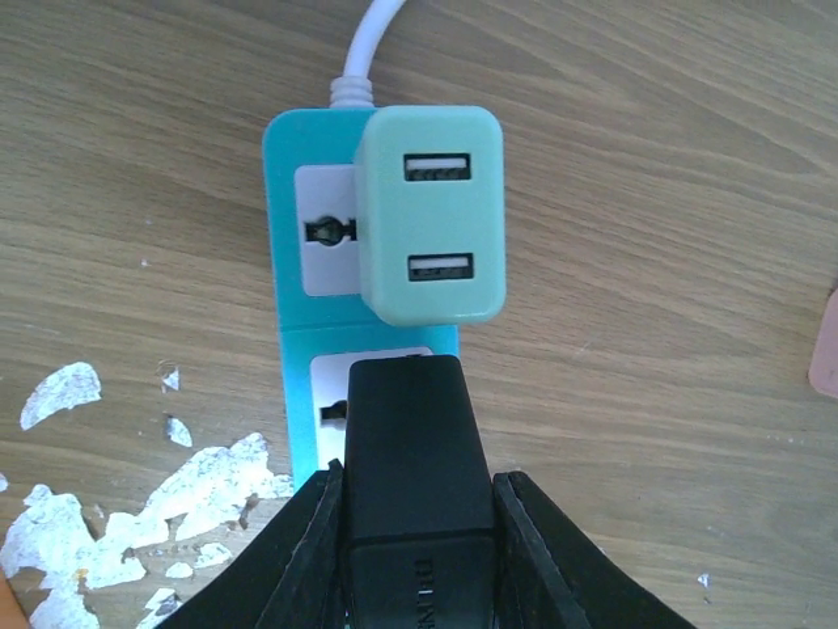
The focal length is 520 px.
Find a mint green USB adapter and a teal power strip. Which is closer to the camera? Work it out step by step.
Mint green USB adapter: at (428, 160), depth ≈ 9.2 cm
Teal power strip: at (327, 330), depth ≈ 13.6 cm
Comparison: 9.2 < 13.6
Closer to the camera: mint green USB adapter
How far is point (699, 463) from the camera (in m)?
0.198
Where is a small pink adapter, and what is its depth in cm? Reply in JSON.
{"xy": [825, 361], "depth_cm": 19.4}
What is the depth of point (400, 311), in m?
0.094
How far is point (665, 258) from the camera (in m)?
0.184
